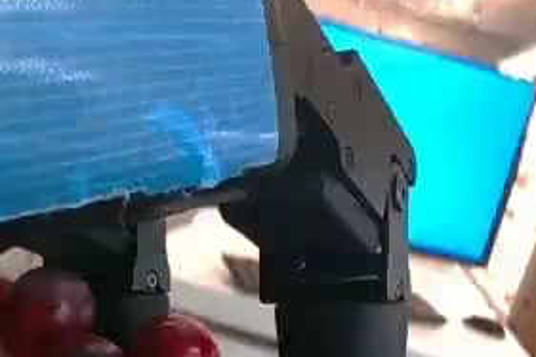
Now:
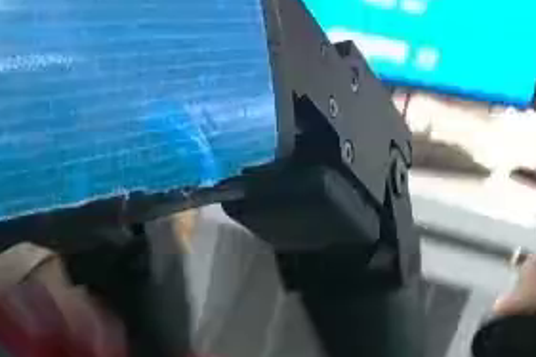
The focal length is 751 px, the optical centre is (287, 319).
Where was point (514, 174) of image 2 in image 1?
[466, 323]
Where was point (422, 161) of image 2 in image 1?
hidden
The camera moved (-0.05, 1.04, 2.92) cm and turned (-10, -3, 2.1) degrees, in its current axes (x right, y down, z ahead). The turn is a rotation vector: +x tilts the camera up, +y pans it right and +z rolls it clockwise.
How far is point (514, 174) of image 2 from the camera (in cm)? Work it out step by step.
In image 1: (466, 323)
Lens distortion: small
Without the rotation = (466, 323) rotated by (10, 3, -2.1) degrees = (509, 182)
Parallax in y = 182 - 174 = 8 px, too small to triangulate
Depth ≈ 139.8 cm
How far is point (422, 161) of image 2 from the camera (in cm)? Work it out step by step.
In image 1: hidden, so can't triangulate
Depth ≈ 133.7 cm
